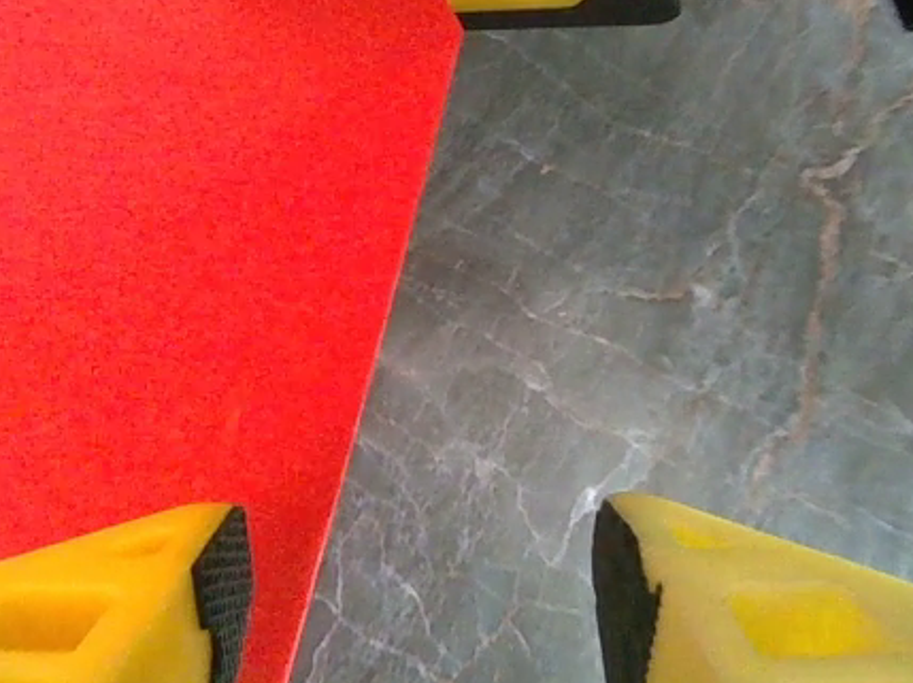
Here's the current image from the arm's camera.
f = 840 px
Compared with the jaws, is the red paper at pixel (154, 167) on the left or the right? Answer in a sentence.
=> To reach the red paper at pixel (154, 167), the hand has to go left.
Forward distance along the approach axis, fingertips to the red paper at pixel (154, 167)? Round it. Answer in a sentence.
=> In the pointing direction, the distance still to close between the jaws and the red paper at pixel (154, 167) is 5 cm.
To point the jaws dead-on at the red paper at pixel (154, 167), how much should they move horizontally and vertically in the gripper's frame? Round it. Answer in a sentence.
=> Aligning the claw with the red paper at pixel (154, 167) in gripper coordinates takes 4 cm to the left and 3 cm up.
